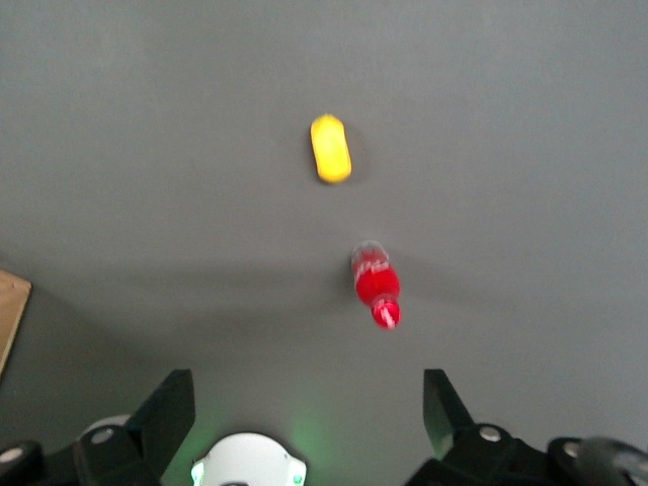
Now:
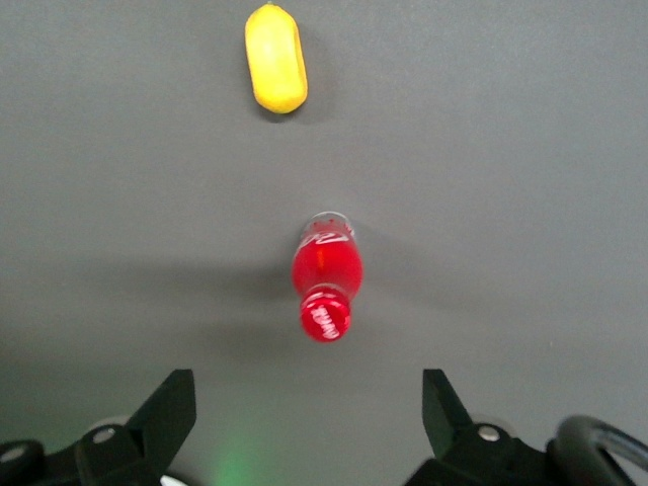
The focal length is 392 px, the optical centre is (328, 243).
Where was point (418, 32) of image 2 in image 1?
[422, 122]
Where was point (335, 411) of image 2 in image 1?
[378, 381]
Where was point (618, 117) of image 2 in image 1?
[560, 166]
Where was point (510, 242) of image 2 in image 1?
[494, 254]
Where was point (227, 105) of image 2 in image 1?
[297, 177]
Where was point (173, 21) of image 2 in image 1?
[260, 126]
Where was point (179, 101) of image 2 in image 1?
[265, 176]
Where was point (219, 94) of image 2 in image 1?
[291, 170]
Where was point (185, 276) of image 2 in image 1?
[271, 292]
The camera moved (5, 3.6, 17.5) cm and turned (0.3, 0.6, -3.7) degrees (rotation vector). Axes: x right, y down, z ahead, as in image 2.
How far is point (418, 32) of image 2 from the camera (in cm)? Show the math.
Match in image 1: (422, 122)
Lens distortion: small
Corrected for the turn = (422, 122) rotated by (-0.3, -0.6, 3.7) degrees = (425, 131)
Disparity in y = 131 − 32 = 99 px
Pixels from centre = 131 − 243 = -112 px
Depth = (focal length × move down − pixels from centre × move ahead) ÷ disparity = (392 × 3.6 − (-112) × 17.5) ÷ 99 = (1411.2 − (-1960)) ÷ 99 = 3371.2 ÷ 99 = 34.1 cm
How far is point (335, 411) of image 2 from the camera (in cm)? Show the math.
Match in image 1: (378, 381)
Lens distortion: small
Corrected for the turn = (378, 381) rotated by (-0.3, -0.6, 3.7) degrees = (365, 386)
Disparity in x = 365 − 335 = 30 px
Pixels from centre = 365 − 328 = 37 px
Depth = (focal length × move right − pixels from centre × move ahead) ÷ disparity = (392 × 5 − 37 × 17.5) ÷ 30 = (1960 − 647.5) ÷ 30 = 1312.5 ÷ 30 = 43.8 cm
